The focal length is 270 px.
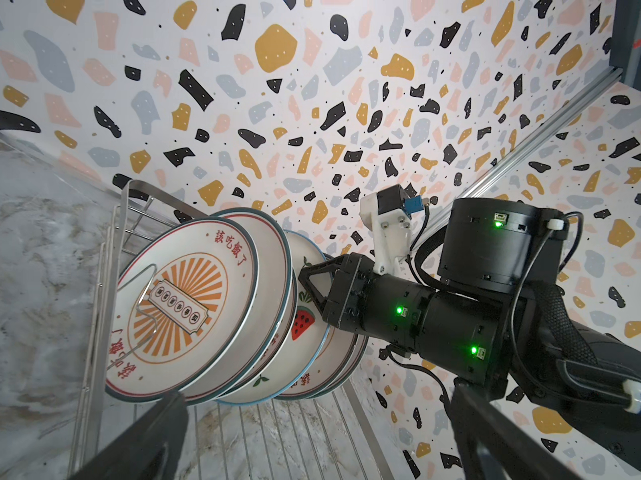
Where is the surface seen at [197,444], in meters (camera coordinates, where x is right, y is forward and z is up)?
(-0.133, 0.279, -0.207)

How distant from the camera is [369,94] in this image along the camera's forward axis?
53.7 centimetres

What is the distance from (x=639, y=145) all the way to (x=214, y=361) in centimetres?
100.3

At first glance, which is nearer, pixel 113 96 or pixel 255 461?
pixel 255 461

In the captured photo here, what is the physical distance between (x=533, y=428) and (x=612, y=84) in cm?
82.4

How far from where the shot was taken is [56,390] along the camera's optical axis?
224mm

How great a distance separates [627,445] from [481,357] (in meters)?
0.085

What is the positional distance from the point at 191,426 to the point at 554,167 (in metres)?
0.970

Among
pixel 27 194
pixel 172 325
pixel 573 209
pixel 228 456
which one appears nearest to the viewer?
pixel 172 325

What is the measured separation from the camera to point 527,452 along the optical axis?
0.062m

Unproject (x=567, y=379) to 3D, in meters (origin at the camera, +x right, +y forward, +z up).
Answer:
(0.146, 0.157, -0.077)

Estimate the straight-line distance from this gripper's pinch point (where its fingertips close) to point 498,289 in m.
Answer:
0.156

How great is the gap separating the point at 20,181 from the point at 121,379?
10.93 inches

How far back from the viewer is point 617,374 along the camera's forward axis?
0.497 ft

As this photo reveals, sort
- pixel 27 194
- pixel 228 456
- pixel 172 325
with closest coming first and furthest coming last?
pixel 172 325
pixel 228 456
pixel 27 194

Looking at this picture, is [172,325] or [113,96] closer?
[172,325]

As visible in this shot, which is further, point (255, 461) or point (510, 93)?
point (510, 93)

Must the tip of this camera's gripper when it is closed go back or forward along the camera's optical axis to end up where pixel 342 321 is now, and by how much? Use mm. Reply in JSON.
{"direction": "forward", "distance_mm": 145}

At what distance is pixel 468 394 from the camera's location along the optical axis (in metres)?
0.084

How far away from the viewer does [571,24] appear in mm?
610

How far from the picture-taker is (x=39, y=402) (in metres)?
0.212

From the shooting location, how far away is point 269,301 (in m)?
0.248

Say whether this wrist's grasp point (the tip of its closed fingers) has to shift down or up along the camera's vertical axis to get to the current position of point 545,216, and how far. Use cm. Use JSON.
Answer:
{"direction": "up", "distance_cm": 7.0}

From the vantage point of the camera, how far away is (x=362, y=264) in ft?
0.798

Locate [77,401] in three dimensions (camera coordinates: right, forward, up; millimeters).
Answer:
(-217, 231, -134)

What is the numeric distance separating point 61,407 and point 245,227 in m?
0.215

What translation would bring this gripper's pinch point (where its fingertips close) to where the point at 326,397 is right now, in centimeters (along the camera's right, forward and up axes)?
(1.4, 42.1, -23.3)
